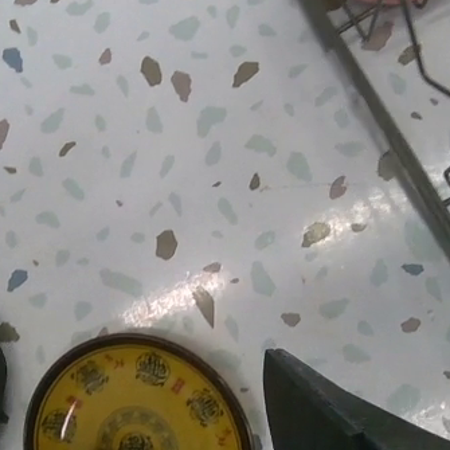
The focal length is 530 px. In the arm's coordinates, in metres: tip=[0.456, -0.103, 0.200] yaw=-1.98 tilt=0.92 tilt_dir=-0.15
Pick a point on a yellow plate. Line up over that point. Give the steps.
Yellow plate: pixel (133, 400)
Spot straight below the gripper: (238, 321)
Offset right in the image ≈ -0.067 m
Offset up in the image ≈ -0.052 m
Image right, in the arm's axes = (cos(yaw), sin(yaw)) = (cos(-1.98), sin(-1.98)) = (-0.398, -0.917)
Image up, in the arm's axes = (-sin(yaw), cos(yaw)) = (0.917, -0.398)
Move = offset right * image right + offset up * image up = -0.067 * (-0.398, -0.917) + (-0.052) * (0.917, -0.398) = (-0.021, 0.082) m
Goal = tip + move = (0.456, -0.103) + (-0.021, 0.082) = (0.435, -0.021) m
Length of the move = sqrt((-0.021)^2 + 0.082^2) = 0.085 m
Lined up already (within 0.02 m)? 0.085 >= 0.02, so no
